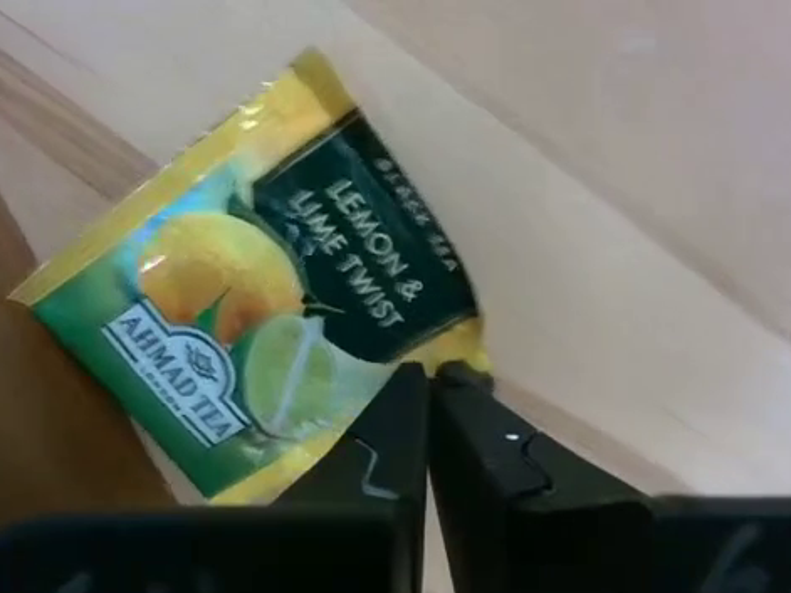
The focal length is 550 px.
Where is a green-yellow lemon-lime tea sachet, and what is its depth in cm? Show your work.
Location: (264, 279)
Edges: (137, 422), (417, 193)
Apparent span = √((417 − 137)² + (422 − 193)²) = 362 px
Actual span ≈ 7.4 cm
Distance from the camera = focal length × actual span / apparent span = 550 × 7.4 / 362 = 11.2 cm
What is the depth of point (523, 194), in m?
0.102
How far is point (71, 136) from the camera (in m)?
0.109
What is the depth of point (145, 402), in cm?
11.2
